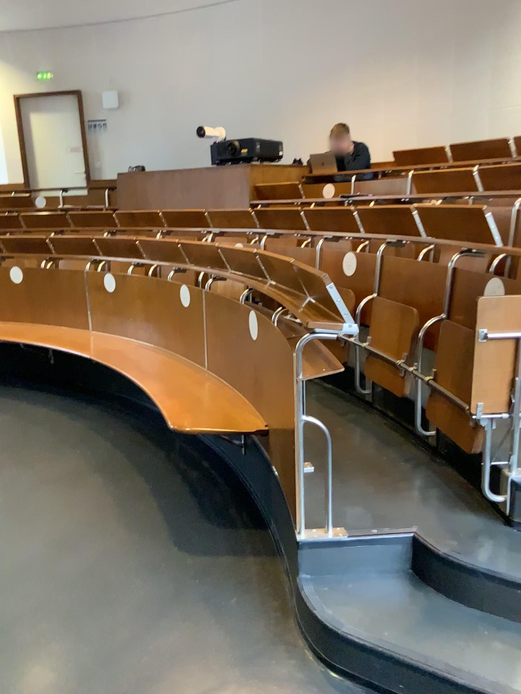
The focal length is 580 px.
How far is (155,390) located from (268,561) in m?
1.13

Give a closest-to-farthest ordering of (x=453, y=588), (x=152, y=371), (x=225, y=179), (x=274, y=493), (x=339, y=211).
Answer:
1. (x=453, y=588)
2. (x=274, y=493)
3. (x=152, y=371)
4. (x=339, y=211)
5. (x=225, y=179)

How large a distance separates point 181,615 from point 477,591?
1.04 m

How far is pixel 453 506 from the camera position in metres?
2.20

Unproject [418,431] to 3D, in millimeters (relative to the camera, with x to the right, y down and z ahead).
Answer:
(756, 438, 2752)

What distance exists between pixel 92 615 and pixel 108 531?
0.56 meters

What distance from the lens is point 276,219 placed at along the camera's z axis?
14.1ft

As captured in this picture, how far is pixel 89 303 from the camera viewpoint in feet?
15.2

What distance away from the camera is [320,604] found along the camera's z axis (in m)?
1.91

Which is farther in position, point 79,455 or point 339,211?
point 339,211

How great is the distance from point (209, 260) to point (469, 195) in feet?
5.05

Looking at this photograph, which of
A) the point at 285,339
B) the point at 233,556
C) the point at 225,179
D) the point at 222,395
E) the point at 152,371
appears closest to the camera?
the point at 285,339

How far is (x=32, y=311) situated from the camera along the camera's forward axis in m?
4.75

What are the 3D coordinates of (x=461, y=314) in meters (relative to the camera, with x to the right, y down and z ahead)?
(0.89, -0.11, 2.53)

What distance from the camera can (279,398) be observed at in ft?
7.85

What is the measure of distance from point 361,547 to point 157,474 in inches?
58.1

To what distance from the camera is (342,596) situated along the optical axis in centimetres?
194

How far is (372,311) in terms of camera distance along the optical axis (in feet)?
9.84

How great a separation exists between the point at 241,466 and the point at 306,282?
1.06 meters

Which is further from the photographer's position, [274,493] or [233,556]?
[274,493]

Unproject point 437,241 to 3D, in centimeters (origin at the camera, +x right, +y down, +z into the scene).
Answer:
(88, -49, 287)

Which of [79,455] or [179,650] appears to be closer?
[179,650]

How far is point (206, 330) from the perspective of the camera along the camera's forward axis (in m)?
3.44
